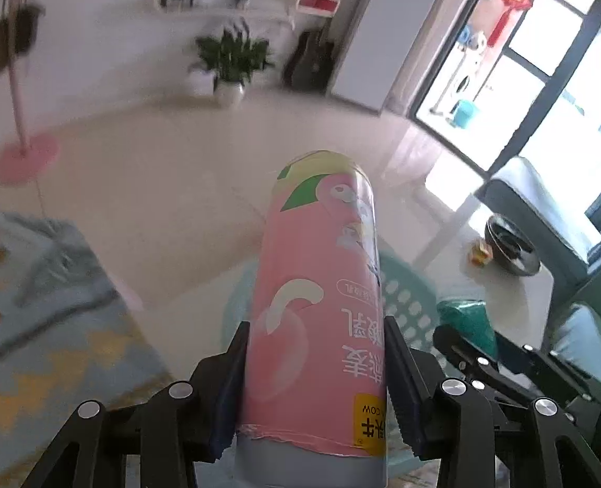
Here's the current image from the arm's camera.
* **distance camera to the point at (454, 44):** 211cm
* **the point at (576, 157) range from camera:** 213cm
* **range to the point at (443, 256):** 82cm
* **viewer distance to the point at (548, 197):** 142cm
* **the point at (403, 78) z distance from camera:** 230cm
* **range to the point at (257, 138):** 163cm
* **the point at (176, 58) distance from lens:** 148cm
